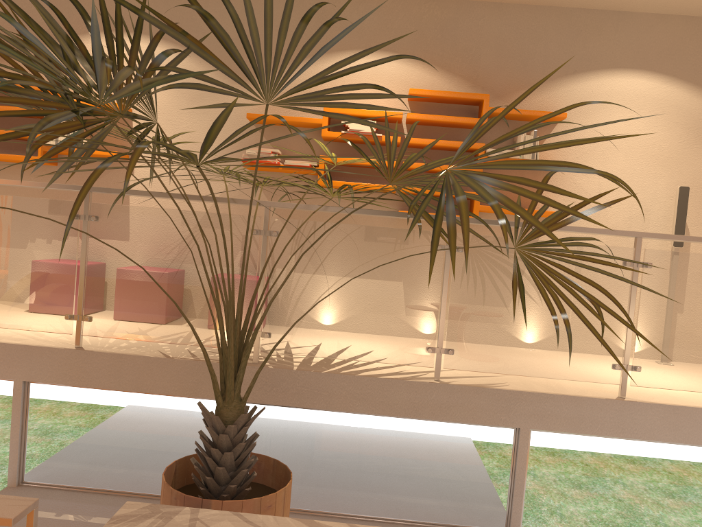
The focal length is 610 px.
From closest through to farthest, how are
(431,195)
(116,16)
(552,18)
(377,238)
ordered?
(431,195) < (116,16) < (377,238) < (552,18)

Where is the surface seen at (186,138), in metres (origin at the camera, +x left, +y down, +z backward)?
(1.28, -0.97, -4.73)

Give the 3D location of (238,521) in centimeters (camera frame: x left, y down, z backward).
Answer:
(42, 96, -227)

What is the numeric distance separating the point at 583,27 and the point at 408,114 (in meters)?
1.50

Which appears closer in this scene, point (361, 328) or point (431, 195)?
point (431, 195)

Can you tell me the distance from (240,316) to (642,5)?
148 inches

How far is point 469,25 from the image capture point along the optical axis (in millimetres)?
4611

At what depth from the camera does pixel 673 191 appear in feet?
15.1

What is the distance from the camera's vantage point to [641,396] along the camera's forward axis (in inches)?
133

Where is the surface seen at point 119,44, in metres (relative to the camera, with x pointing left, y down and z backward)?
(0.83, -0.79, -2.19)

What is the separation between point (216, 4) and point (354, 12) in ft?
3.51

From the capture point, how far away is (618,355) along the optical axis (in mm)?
3254

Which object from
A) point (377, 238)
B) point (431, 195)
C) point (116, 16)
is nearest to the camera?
point (431, 195)

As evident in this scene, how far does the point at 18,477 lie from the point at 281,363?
1.60 m

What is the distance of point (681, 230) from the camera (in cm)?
446

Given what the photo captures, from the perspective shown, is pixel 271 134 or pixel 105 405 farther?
pixel 271 134

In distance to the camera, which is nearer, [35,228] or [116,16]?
[116,16]

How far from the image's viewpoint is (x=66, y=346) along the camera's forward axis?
11.2 ft

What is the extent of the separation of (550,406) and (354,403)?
1051 millimetres

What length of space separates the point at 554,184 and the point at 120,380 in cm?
334

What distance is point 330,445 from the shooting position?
3.34 m

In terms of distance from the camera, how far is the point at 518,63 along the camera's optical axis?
181 inches

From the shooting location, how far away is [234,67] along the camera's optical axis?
4.70m
